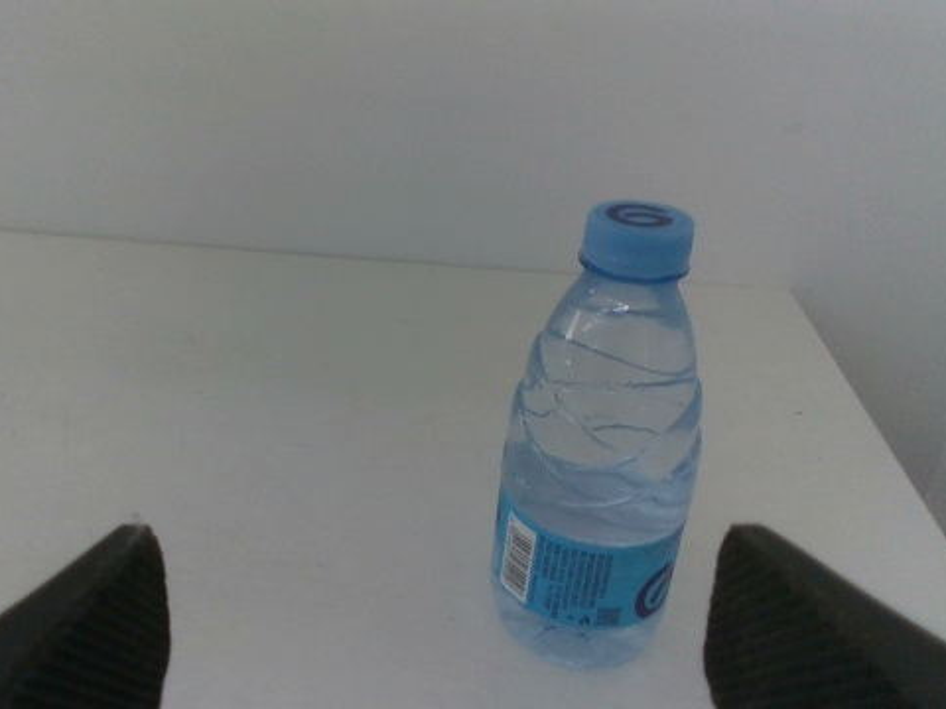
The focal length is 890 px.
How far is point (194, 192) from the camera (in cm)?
63.1
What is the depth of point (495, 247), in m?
0.626
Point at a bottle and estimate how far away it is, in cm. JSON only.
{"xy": [600, 455], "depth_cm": 26.9}
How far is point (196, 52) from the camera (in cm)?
58.1
